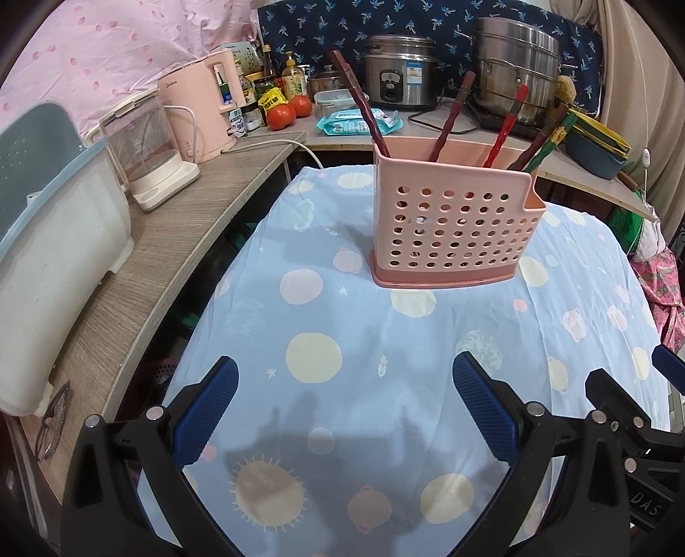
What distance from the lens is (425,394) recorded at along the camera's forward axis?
206 millimetres

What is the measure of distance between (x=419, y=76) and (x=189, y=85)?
0.617 m

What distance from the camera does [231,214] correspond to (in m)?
0.346

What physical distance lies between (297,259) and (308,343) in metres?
0.112

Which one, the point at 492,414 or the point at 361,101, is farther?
the point at 361,101

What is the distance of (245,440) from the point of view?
0.186 meters

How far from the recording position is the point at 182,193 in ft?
1.321

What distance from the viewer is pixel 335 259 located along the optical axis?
1.014 feet

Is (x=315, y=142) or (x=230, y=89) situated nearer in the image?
(x=230, y=89)

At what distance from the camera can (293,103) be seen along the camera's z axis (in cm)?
66.8

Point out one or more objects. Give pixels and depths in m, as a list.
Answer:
- pale pink electric kettle (201, 107): 0.411 m
- pink perforated plastic utensil holder (454, 232): 0.222 m

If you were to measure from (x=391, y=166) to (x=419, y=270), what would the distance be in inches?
4.67

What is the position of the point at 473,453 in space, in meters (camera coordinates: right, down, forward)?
(0.109, 0.147, 0.164)

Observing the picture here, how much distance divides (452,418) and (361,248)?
0.215m

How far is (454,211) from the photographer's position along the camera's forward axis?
8.10 inches

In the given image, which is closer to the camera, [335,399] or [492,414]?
[492,414]

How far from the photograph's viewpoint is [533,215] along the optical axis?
0.210 m

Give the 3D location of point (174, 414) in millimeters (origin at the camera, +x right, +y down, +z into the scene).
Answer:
(-52, 42, 60)
